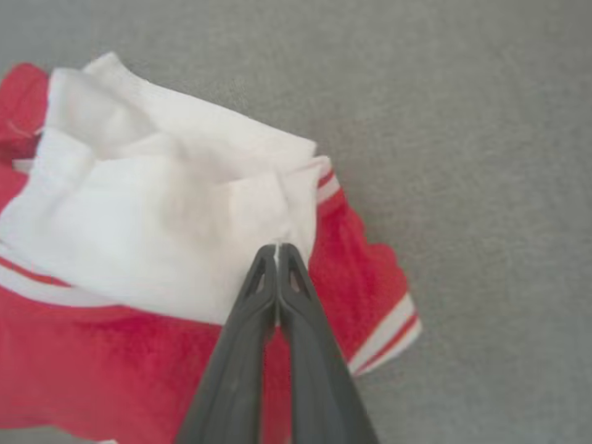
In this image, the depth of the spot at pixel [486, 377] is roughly 13.2 cm.
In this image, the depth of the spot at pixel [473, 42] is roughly 15.7 cm.
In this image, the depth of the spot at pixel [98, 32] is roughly 19.4 cm.
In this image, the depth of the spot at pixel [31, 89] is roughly 18.6 cm.
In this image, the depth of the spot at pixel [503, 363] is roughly 13.1 cm.
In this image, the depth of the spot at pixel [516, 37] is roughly 15.5 cm.
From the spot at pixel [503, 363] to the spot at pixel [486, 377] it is 1.0 cm.
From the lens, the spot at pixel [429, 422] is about 13.2 cm away.
